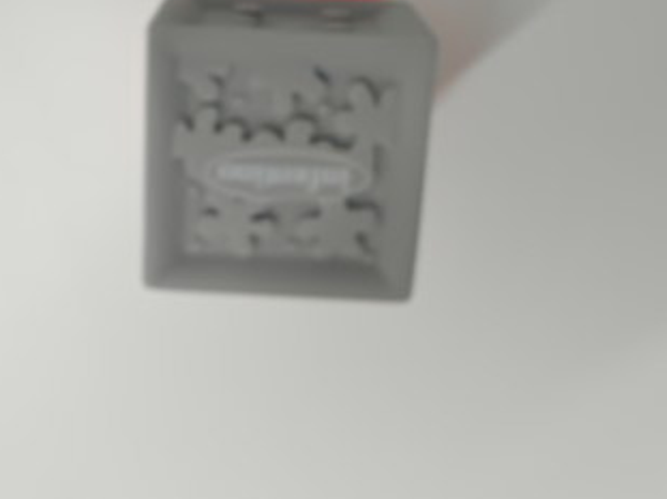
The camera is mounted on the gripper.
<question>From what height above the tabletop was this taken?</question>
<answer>Approx. 30.7 cm.</answer>
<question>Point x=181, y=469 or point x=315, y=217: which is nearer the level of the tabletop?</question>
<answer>Point x=181, y=469.</answer>
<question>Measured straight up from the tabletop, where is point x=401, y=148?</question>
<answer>Approx. 10.5 cm.</answer>
